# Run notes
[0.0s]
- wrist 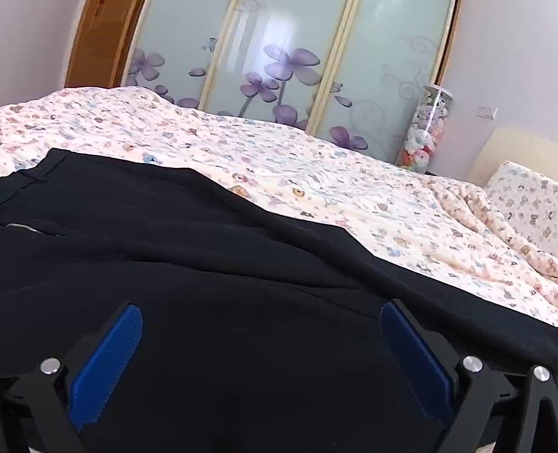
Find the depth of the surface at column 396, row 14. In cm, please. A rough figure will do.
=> 169
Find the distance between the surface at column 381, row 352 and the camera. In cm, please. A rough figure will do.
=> 23
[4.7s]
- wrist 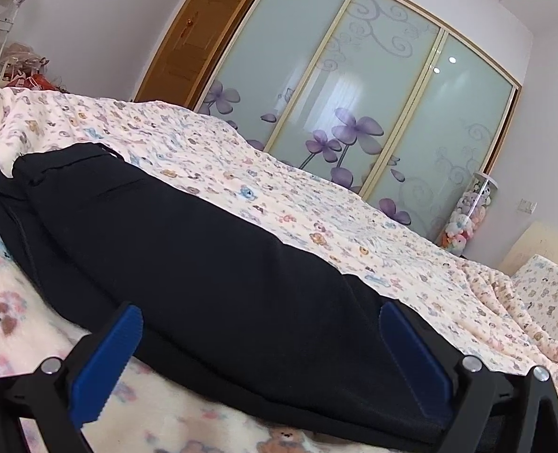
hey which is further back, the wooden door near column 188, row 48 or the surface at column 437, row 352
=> wooden door near column 188, row 48
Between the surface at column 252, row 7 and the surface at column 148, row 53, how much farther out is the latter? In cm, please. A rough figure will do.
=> 65
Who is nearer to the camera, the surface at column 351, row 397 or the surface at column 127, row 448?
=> surface at column 127, row 448
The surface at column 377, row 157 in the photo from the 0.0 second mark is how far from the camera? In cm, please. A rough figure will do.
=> 218
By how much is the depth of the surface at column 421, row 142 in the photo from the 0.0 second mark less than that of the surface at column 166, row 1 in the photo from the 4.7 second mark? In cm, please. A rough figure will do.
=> 41
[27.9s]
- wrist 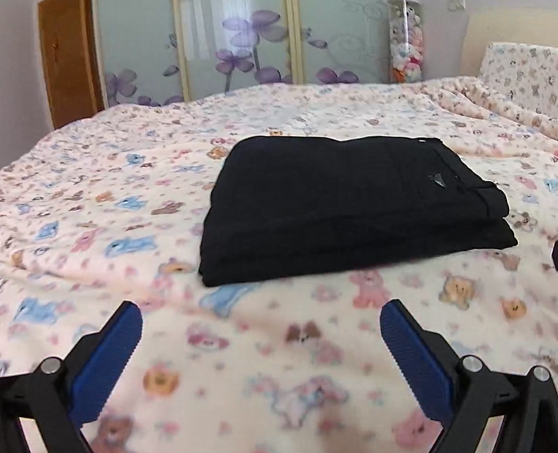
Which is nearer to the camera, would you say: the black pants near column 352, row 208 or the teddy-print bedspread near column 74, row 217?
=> black pants
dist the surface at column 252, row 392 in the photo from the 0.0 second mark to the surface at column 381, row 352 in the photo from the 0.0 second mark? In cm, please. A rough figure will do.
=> 13
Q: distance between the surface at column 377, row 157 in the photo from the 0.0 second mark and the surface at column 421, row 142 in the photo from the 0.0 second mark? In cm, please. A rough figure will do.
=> 42
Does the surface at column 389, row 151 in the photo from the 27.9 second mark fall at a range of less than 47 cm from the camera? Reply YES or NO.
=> YES
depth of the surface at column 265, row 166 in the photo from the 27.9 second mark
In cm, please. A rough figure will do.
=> 31
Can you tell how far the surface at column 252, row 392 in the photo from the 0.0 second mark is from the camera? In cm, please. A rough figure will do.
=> 16
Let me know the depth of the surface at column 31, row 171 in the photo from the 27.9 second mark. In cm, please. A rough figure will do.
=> 51
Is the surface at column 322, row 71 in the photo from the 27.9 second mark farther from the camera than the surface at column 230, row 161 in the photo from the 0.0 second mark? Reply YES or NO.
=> YES
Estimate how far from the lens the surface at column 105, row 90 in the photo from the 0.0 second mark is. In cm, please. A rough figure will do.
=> 79
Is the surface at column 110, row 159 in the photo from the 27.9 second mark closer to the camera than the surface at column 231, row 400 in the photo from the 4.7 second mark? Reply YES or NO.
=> NO
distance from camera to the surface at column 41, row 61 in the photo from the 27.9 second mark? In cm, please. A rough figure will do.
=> 194
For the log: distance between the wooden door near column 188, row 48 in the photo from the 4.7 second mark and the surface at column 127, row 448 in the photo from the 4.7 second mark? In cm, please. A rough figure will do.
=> 330
